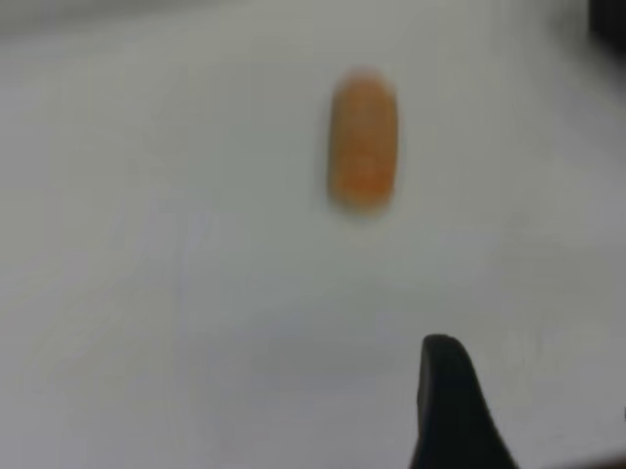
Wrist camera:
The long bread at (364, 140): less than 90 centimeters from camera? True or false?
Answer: true
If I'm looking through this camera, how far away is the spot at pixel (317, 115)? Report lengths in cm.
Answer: about 59.9 centimeters
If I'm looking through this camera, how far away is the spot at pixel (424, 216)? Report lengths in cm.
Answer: about 53.0 centimeters
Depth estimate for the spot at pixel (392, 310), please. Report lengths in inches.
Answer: about 19.1 inches
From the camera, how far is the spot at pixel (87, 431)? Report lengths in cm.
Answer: about 45.0 centimeters
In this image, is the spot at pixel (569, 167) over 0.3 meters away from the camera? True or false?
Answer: true
